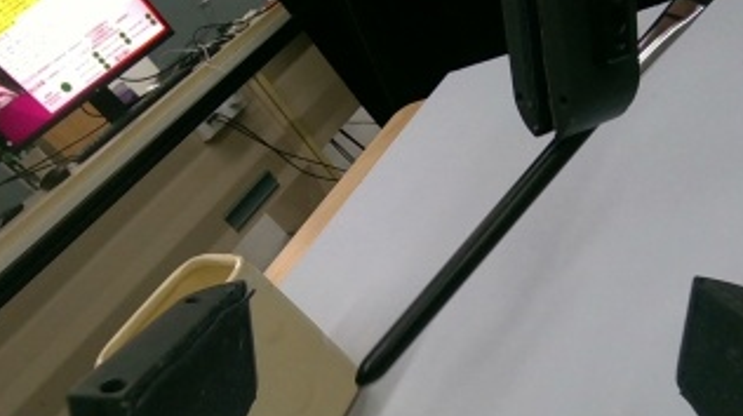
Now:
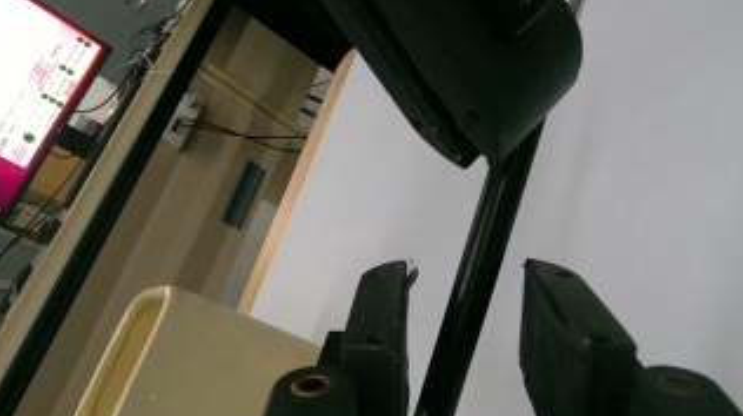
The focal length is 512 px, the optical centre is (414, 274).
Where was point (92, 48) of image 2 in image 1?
[156, 26]
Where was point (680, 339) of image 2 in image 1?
[681, 415]
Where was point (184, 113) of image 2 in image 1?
[223, 110]
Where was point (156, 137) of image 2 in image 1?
[196, 122]
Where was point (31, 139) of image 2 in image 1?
[68, 89]
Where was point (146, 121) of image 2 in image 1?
[192, 105]
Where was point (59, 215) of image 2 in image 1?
[68, 166]
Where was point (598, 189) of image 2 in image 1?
[630, 279]
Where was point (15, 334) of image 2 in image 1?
out of view
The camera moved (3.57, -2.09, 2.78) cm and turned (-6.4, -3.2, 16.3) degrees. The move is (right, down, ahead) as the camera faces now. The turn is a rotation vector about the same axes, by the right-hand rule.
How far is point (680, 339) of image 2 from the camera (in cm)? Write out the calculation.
Same point in image 1: (681, 415)
Lens distortion: small
Corrected for the turn = (681, 415) rotated by (6.4, 3.2, -16.3) degrees = (735, 274)
Disparity in y = 274 - 339 = -65 px
Pixels from centre = 274 - 274 = 0 px
Depth = (focal length * move down - pixels from centre * move ahead) / disparity = (512 * (-2.09) - 0 * 2.78) / (-65) = (-1070.08 - 0) / (-65) = -1070.08 / (-65) = 16.5 cm
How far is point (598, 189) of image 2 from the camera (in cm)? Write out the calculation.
Same point in image 1: (630, 279)
Lens distortion: small
Corrected for the turn = (630, 279) rotated by (6.4, 3.2, -16.3) degrees = (651, 154)
Disparity in x = 651 - 598 = 53 px
Pixels from centre = 651 - 414 = 237 px
Depth = (focal length * move right - pixels from centre * move ahead) / disparity = (512 * 3.57 - 237 * 2.78) / 53 = (1827.84 - 658.86) / 53 = 1168.98 / 53 = 22.1 cm
